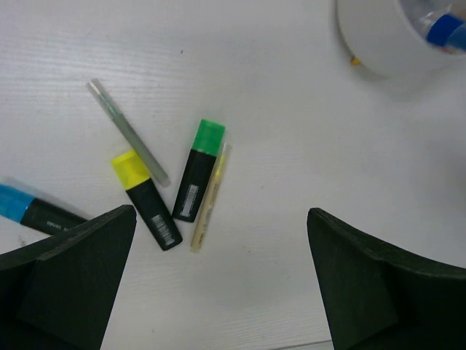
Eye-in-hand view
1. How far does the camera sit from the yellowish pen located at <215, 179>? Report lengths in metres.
Approximately 0.295m.
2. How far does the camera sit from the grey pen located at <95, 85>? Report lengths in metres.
Approximately 0.268m.
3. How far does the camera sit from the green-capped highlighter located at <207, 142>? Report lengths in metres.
Approximately 0.284m.
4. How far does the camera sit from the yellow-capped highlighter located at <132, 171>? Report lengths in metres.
Approximately 0.270m.
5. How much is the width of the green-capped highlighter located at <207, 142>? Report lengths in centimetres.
Approximately 2.6cm.
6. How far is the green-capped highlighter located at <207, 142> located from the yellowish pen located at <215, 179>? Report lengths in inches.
approx 1.5in
